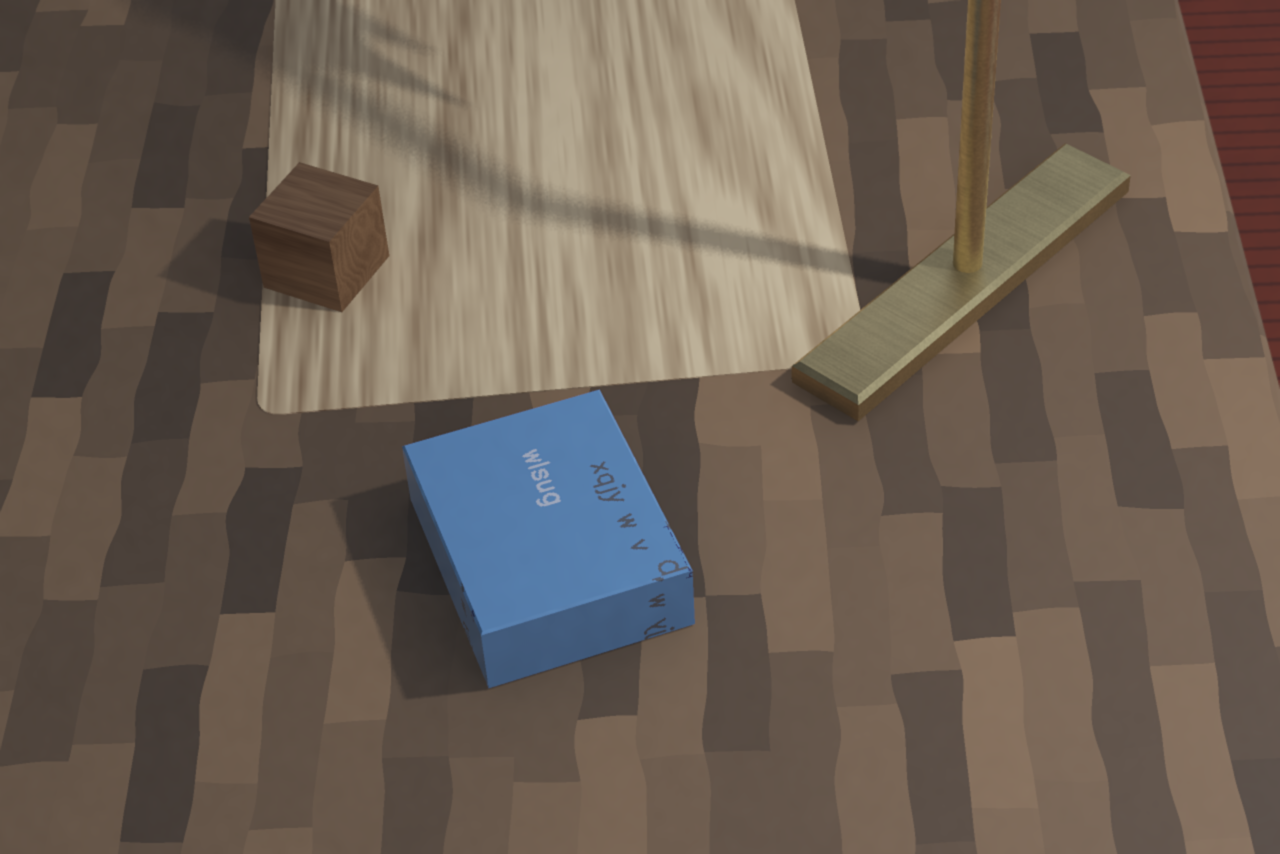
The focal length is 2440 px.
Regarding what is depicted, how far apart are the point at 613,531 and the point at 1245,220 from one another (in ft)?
4.30

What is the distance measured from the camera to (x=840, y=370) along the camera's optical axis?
0.84 metres

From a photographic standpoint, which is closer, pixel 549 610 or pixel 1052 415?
pixel 549 610

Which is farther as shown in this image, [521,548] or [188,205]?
[188,205]

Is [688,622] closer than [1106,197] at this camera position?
Yes

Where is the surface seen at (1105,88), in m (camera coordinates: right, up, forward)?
(0.185, 0.134, 0.966)

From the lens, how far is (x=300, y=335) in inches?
34.86

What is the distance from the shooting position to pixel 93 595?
2.631 feet

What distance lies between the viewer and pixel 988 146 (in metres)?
0.84

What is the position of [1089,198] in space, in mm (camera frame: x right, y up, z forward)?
(166, 84, 901)

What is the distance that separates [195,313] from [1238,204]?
1275mm

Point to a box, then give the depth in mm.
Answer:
(548, 537), 774 mm

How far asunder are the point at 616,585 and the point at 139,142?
0.33 meters

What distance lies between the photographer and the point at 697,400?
853 mm

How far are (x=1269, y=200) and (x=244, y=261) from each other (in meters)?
1.26

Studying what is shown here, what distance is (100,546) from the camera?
817 millimetres

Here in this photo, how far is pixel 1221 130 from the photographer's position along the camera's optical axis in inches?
80.82

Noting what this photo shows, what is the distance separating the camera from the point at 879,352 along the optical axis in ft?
2.78
